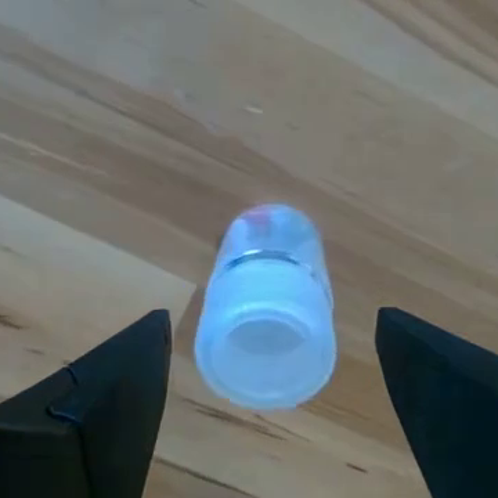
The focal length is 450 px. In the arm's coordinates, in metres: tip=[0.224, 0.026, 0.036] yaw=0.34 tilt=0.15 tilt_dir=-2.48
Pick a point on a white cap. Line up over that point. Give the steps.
White cap: pixel (264, 334)
Where the gripper would land: (281, 327)
Error right in the picture ≈ -0.003 m
Error up in the picture ≈ 0.004 m
Picture right, in the arm's axes = (cos(yaw), sin(yaw)) = (cos(0.34), sin(0.34)) = (0.943, 0.333)
Picture up, in the arm's axes = (-sin(yaw), cos(yaw)) = (-0.333, 0.943)
Move = error right × picture right + error up × picture up = -0.003 × (0.943, 0.333) + 0.004 × (-0.333, 0.943) = (-0.004, 0.003) m
New position = tip + move = (0.224, 0.026) + (-0.004, 0.003) = (0.220, 0.029) m
Length of the move = √((-0.004)² + 0.003²) = 0.005 m
Lined up before the move (within 0.02 m)? 0.005 < 0.02, so yes
